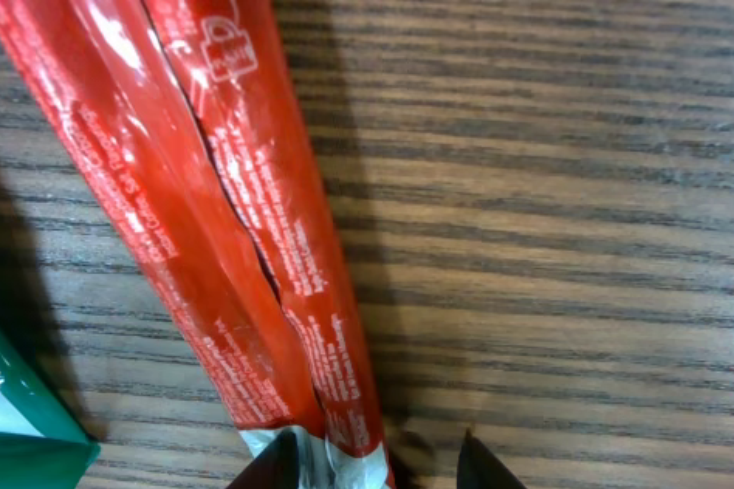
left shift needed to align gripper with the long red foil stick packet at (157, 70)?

yes

